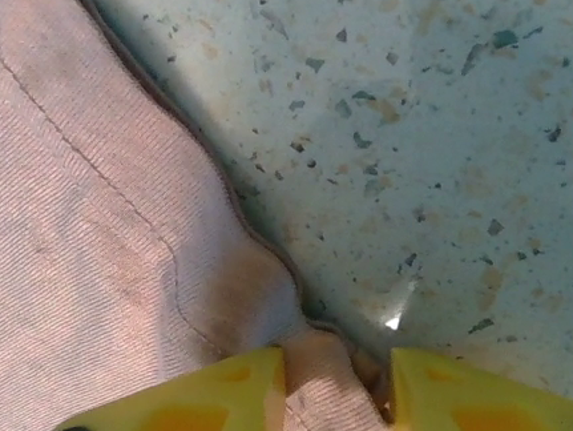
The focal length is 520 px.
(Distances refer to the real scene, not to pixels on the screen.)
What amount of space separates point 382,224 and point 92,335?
6.7cm

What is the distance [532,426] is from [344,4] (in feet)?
0.203

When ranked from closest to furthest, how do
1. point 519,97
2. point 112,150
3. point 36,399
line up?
point 519,97 → point 112,150 → point 36,399

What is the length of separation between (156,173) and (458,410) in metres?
0.060

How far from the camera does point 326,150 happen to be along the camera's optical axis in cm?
8.2

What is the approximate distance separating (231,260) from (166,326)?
0.022m

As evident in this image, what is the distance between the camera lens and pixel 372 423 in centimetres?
9.5

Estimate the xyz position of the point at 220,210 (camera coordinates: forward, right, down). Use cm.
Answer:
(9.0, -1.1, -0.1)

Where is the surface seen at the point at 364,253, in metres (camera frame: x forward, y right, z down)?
(0.087, 0.013, 0.006)

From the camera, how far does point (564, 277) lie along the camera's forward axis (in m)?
0.077

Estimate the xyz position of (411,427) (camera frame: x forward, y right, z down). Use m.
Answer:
(0.073, 0.017, 0.029)

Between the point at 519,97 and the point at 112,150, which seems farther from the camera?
the point at 112,150

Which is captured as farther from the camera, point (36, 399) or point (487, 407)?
point (36, 399)

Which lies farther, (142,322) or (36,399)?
(36,399)

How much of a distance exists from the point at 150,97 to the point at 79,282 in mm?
44

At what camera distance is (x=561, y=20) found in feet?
0.208

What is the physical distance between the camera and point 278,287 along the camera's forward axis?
0.091m

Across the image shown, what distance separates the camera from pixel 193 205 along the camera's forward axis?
0.298ft

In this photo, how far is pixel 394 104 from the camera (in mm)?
75

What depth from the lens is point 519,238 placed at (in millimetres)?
77

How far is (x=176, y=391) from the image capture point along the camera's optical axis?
0.253 ft

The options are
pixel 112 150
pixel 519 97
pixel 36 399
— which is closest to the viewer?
pixel 519 97
